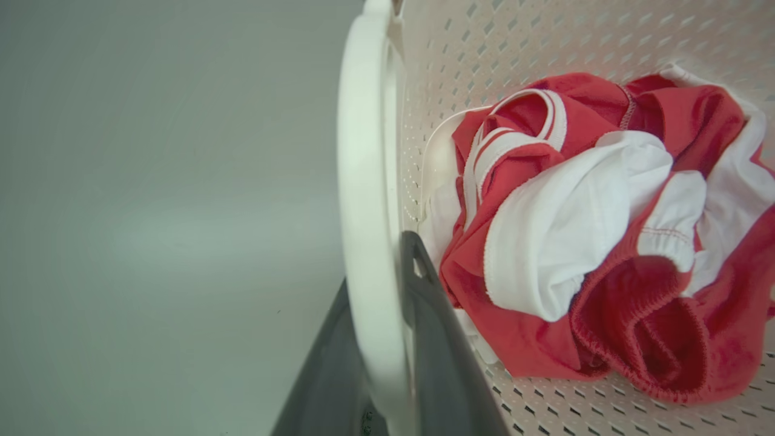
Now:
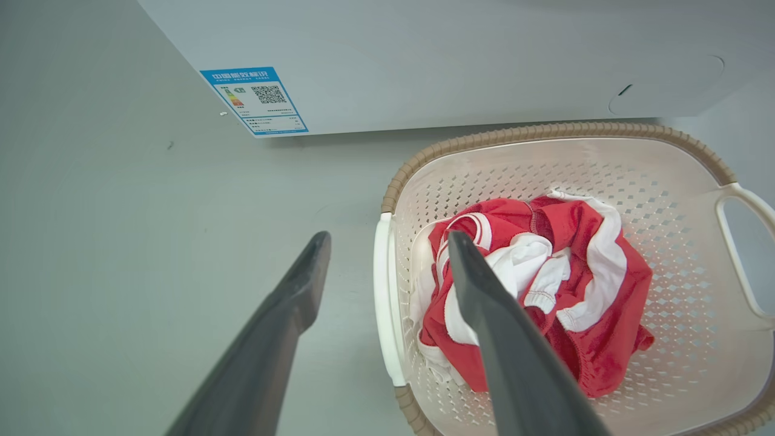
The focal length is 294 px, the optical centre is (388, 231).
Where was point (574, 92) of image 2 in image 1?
out of view
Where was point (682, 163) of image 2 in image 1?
out of view
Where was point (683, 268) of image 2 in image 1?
out of view
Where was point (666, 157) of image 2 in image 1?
out of view
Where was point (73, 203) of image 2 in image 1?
out of view
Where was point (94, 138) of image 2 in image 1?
out of view
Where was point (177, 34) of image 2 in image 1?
out of view
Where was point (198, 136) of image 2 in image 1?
out of view
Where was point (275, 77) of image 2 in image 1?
out of view
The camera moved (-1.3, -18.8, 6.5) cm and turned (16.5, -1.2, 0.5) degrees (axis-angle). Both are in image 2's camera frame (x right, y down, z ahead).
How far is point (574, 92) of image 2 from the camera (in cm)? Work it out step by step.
In image 1: out of view, so can't triangulate
Depth by eye ≈ 31.6 cm
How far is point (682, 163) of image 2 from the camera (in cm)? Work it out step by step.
In image 1: out of view, so can't triangulate
Depth by eye ≈ 23.7 cm
